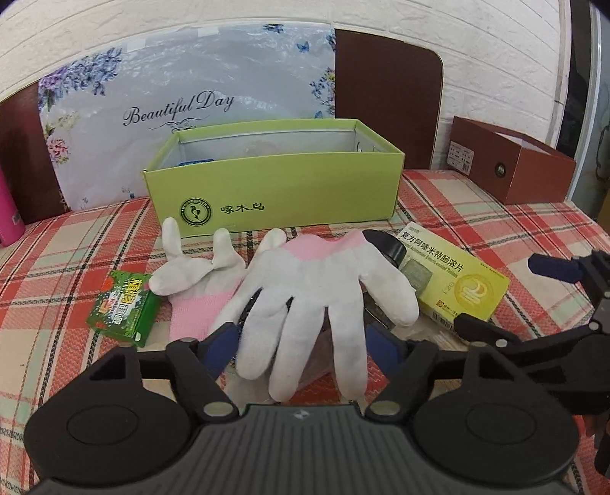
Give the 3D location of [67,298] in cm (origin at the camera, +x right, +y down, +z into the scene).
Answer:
(-25.2, 4.4, 22.6)

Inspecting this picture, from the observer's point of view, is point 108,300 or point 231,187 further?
point 231,187

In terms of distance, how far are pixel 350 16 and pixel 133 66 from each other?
34.3 centimetres

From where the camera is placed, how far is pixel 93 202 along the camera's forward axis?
39.4 centimetres

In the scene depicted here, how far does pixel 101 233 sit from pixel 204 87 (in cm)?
25.1

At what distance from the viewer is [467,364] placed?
77 millimetres

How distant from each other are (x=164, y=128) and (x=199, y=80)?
90 mm

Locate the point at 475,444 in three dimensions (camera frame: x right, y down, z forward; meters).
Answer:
(0.036, 0.039, 0.041)

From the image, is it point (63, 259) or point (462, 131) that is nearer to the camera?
point (63, 259)

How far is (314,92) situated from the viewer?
1.253ft

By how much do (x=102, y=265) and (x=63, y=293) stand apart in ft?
0.199

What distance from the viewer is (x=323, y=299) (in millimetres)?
186

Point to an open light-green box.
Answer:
[275,190]

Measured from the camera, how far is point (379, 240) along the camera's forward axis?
0.230 meters

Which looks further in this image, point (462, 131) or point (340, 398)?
point (462, 131)

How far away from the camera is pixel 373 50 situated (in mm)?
353

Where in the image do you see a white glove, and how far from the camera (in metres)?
(317, 289), 0.192 metres

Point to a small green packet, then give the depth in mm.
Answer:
[122, 308], 200 mm

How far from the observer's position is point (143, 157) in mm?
376

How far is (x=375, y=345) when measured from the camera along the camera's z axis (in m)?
0.123
